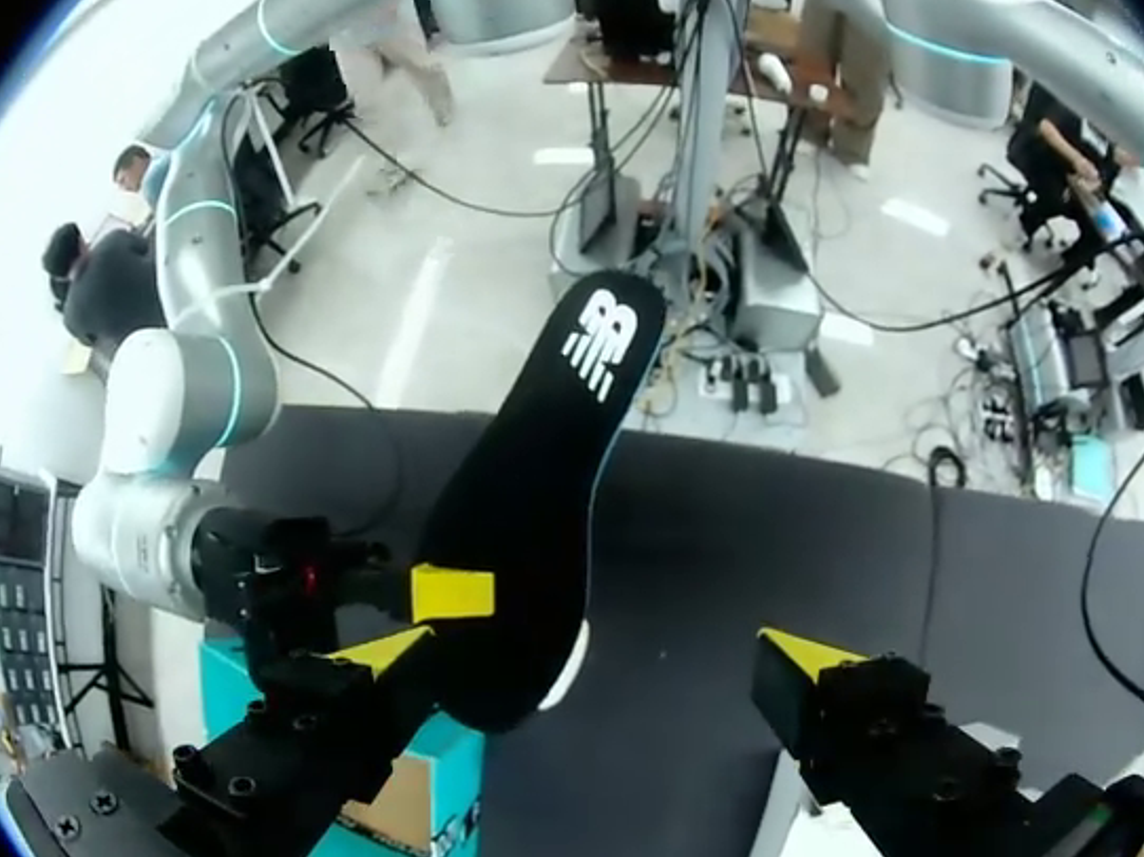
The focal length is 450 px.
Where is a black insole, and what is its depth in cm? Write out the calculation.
Location: (511, 509)
Edge pixels: (454, 473), (590, 512)
Size in the image = √((590 − 454)² + (512 − 473)²) = 141 px
Real size ≈ 7.0 cm
Depth = focal length × real size ÷ size in the image = 450 × 7.0 ÷ 141 = 22.3 cm
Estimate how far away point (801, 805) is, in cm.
35.5
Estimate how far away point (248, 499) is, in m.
0.60
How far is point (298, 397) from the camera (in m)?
1.54
